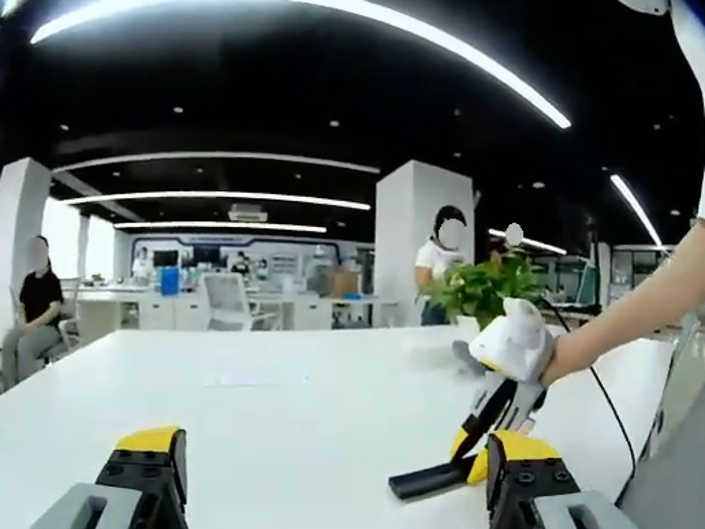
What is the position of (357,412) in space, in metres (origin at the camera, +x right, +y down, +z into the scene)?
(0.010, 0.255, 0.455)

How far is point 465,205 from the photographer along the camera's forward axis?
327.6cm

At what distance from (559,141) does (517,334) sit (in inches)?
127.84

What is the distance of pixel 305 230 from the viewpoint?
4852mm

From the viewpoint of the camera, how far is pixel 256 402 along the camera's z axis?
0.46 meters

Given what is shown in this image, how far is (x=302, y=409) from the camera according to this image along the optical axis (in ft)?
1.49

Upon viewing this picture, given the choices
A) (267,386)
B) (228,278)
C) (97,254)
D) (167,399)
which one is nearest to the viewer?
(167,399)

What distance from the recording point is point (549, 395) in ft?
1.52

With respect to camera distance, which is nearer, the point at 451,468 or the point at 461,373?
the point at 451,468

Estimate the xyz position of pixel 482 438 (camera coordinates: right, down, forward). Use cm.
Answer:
(19.9, 25.1, 34.0)

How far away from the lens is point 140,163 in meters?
2.81

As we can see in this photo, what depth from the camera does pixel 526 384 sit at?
244 mm

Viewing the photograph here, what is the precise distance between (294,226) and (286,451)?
15.313 ft

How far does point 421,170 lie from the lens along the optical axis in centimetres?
316.9

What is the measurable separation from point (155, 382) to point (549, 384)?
2.279 feet

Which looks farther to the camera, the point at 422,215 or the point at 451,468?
the point at 422,215

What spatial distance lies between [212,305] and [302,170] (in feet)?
8.07

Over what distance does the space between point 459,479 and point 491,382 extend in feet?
0.41

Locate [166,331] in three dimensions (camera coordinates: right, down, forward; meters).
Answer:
(-0.746, 0.254, 0.959)

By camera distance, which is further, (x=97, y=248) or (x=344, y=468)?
(x=97, y=248)

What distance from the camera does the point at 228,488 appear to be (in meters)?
0.22

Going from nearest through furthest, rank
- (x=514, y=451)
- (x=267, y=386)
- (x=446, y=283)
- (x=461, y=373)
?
(x=514, y=451), (x=267, y=386), (x=461, y=373), (x=446, y=283)

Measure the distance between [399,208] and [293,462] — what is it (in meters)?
3.24
